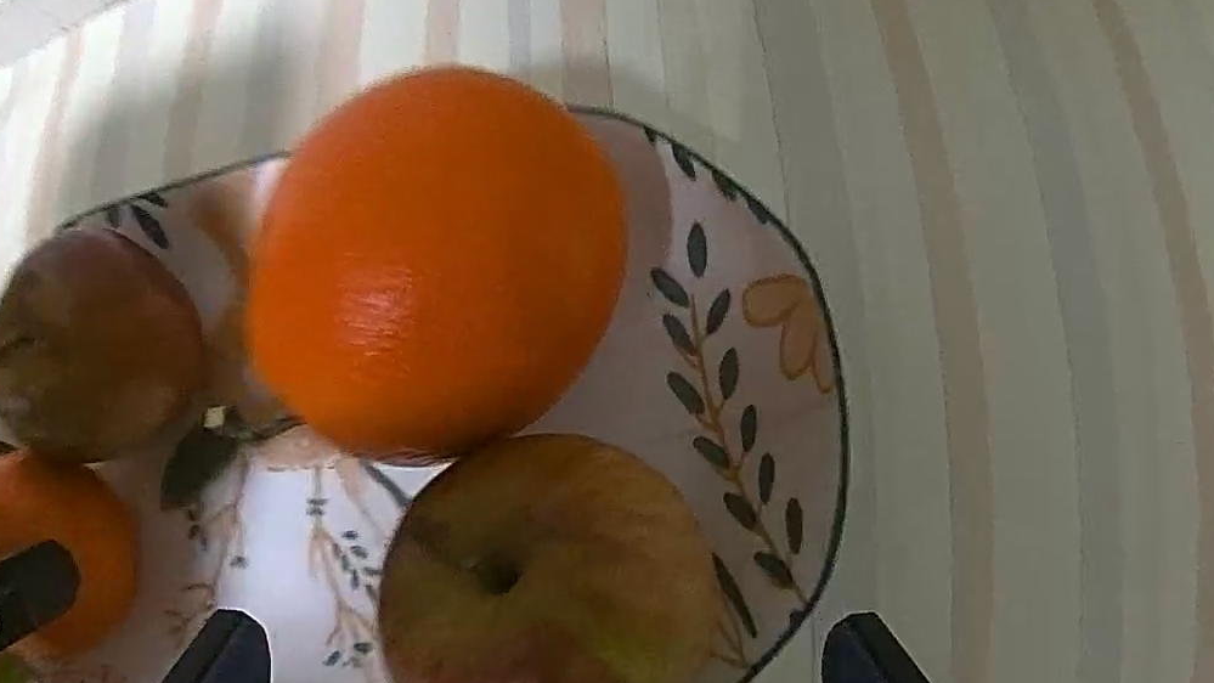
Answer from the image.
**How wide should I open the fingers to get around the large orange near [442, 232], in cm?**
I'd put it at 6.8 cm.

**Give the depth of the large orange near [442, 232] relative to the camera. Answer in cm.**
Close to 12.3 cm.

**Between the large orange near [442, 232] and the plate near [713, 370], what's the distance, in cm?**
About 8.1 cm.

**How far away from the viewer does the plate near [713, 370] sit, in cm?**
It's about 17.7 cm away.

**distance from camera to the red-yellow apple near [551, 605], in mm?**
That's 118 mm.

